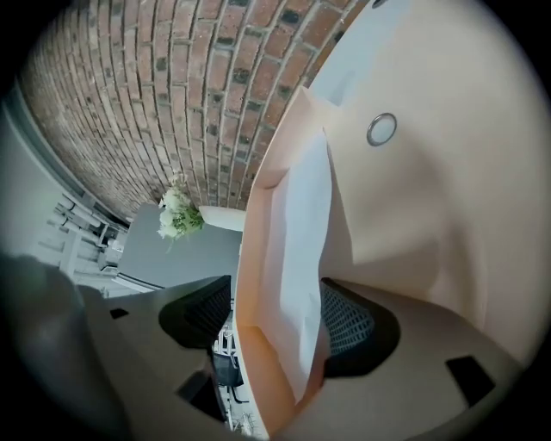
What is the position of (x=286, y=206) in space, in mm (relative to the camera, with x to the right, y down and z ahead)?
(16, -17, 211)

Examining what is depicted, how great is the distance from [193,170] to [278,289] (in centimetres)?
62.5

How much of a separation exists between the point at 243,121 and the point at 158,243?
2.684 feet

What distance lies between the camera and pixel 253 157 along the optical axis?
18.46 inches

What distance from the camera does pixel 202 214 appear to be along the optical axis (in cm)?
38.1

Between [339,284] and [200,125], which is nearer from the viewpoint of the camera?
[339,284]

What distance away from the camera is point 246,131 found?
0.372m

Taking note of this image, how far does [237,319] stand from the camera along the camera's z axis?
164mm

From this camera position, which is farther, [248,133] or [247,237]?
[248,133]

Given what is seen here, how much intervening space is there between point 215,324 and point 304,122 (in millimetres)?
217

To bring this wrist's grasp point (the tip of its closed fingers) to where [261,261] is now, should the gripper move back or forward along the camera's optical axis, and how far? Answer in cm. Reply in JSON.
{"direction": "forward", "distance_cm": 10.3}

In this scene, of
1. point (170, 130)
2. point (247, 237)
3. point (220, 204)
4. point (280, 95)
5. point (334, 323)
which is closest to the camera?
point (334, 323)

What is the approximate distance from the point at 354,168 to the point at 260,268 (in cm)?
18.9

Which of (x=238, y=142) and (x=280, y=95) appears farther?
(x=238, y=142)

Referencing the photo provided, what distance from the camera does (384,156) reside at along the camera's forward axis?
2.77 inches

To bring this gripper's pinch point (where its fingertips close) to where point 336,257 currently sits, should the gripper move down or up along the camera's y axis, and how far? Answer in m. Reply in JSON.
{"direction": "up", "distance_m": 0.019}

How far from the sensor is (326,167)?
0.434ft

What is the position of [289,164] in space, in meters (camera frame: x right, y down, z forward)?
(0.023, -0.089, 0.214)

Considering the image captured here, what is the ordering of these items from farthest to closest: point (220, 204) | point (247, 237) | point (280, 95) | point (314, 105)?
point (220, 204) → point (280, 95) → point (247, 237) → point (314, 105)

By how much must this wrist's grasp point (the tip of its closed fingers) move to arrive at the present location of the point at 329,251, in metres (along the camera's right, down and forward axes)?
(0.052, -0.024, -0.003)

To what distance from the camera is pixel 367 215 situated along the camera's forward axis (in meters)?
0.080

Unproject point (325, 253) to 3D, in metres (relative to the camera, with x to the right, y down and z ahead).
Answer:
(0.042, 0.032, 0.106)

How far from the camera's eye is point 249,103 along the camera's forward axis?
0.292 metres

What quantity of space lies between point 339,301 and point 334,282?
0.021 metres

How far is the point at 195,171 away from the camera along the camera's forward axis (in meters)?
0.540

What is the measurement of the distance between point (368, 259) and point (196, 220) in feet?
1.410

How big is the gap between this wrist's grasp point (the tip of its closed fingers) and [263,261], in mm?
106
